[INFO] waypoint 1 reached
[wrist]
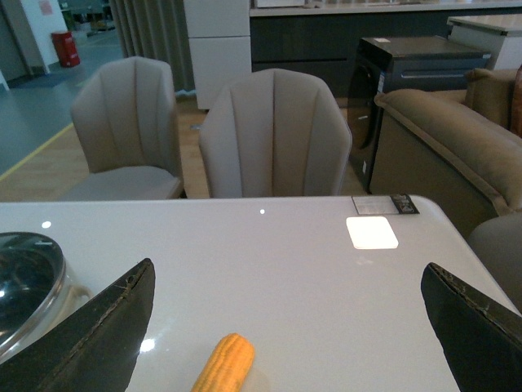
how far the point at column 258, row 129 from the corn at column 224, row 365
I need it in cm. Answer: Around 80.4cm
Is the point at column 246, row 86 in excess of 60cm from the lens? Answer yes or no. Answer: Yes
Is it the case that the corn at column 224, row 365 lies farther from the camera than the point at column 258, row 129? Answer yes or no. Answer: No
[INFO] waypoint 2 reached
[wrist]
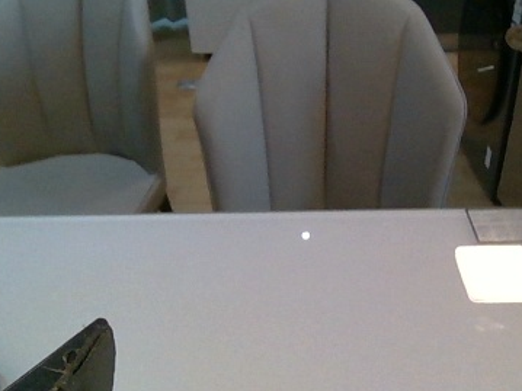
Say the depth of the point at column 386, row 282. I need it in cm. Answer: Around 65.5cm
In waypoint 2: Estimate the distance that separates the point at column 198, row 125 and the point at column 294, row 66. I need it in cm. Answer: Around 20.7cm
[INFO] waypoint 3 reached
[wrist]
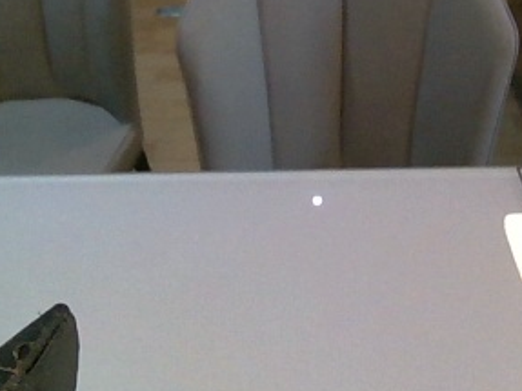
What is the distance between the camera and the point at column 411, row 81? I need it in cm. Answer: Around 104.9cm
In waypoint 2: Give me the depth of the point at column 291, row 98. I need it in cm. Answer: Around 106.6cm
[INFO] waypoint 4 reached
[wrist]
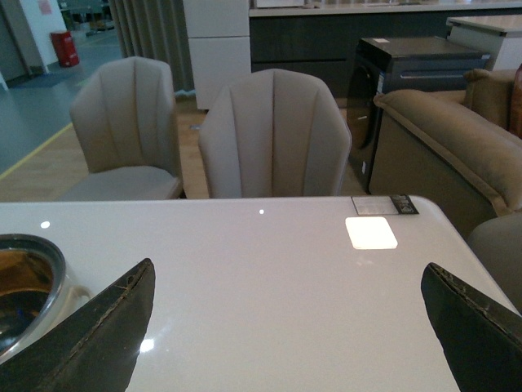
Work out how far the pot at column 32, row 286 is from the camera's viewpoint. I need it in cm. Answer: Around 46.0cm
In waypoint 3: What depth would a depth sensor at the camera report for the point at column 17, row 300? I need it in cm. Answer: Around 64.7cm
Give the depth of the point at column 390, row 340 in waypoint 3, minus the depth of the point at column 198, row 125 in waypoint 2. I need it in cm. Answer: -50.6cm
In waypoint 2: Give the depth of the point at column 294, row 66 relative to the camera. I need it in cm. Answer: Around 104.9cm
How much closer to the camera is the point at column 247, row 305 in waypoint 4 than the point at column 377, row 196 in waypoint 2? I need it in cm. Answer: 59.7cm
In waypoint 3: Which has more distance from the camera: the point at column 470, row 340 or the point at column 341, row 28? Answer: The point at column 341, row 28
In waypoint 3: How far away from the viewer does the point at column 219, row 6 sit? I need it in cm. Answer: Around 103.2cm
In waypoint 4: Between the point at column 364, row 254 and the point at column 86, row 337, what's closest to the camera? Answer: The point at column 86, row 337
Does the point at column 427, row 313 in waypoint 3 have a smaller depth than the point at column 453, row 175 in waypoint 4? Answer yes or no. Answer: Yes
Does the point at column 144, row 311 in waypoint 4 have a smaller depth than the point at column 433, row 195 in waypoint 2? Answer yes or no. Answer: Yes
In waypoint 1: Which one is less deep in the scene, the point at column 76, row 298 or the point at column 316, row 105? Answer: The point at column 76, row 298
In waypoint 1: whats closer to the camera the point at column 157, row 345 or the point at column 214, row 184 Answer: The point at column 157, row 345
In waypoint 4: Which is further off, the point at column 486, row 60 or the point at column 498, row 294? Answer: The point at column 486, row 60
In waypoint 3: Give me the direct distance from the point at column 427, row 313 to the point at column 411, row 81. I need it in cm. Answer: Around 52.8cm
